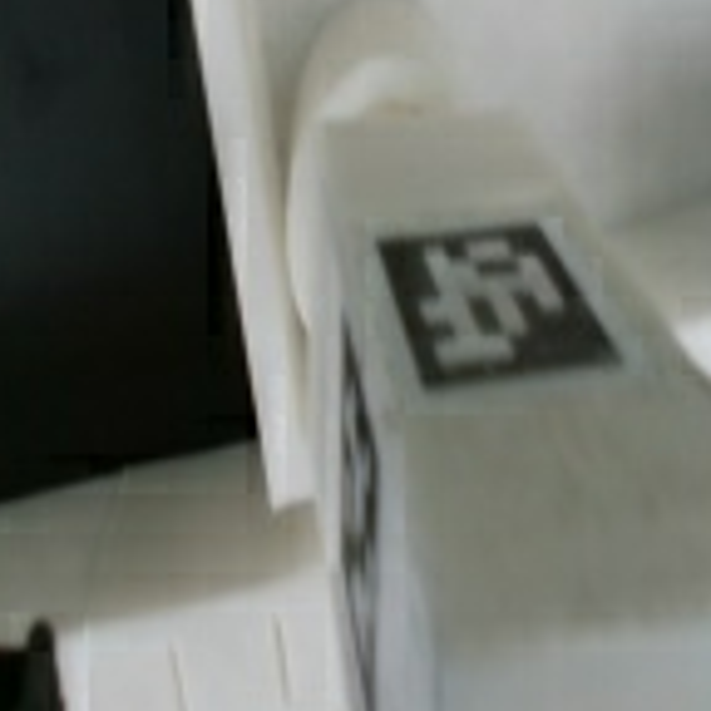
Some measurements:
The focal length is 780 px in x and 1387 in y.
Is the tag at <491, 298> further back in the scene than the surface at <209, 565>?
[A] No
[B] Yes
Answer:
A
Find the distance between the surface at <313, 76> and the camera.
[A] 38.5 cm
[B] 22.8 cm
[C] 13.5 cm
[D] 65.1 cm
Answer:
C
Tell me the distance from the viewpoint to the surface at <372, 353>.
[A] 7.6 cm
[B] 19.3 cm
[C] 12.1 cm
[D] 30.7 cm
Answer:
A
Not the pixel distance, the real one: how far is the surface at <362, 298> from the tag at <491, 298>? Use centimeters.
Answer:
1.4 cm
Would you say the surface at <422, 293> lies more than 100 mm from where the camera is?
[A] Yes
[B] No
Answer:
B
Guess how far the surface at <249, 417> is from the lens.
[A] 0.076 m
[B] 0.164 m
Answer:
B
